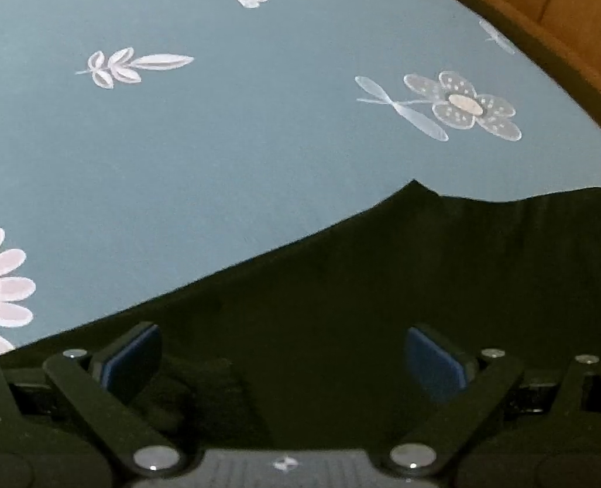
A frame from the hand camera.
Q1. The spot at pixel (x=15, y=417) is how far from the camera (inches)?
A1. That's 2.6 in.

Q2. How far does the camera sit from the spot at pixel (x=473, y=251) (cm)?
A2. Its depth is about 31.6 cm.

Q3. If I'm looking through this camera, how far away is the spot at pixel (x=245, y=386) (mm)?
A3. 223 mm or so.

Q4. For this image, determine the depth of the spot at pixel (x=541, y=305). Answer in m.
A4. It's 0.298 m away.

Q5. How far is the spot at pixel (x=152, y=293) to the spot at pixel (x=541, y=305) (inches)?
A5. ~11.1 in

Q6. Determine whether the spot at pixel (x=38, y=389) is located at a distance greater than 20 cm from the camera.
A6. No

